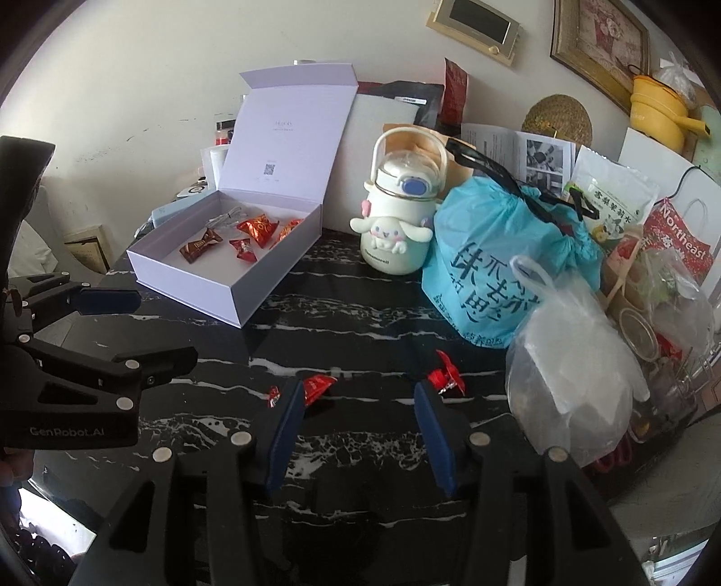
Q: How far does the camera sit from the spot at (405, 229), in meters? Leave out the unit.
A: 0.309
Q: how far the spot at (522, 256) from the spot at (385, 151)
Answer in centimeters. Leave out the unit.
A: 22.5
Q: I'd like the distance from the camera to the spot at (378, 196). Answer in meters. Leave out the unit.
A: 0.317
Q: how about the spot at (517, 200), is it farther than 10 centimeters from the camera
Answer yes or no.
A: Yes
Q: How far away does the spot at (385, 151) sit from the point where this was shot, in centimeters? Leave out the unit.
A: 32.3
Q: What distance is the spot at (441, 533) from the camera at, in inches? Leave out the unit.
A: 6.5
